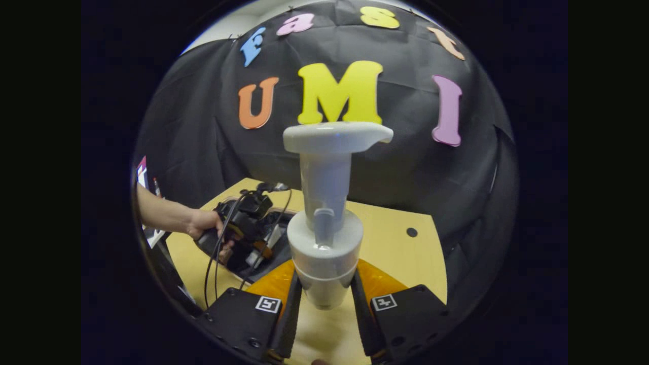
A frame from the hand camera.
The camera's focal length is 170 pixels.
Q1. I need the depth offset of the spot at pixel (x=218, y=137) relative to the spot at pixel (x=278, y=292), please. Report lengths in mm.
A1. 849

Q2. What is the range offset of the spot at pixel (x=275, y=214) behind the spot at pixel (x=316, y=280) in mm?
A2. 482

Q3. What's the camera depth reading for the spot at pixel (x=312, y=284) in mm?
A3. 95

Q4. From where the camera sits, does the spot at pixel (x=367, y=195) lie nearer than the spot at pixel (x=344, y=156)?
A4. Nope

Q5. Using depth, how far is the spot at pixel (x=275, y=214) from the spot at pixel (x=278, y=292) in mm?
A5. 519

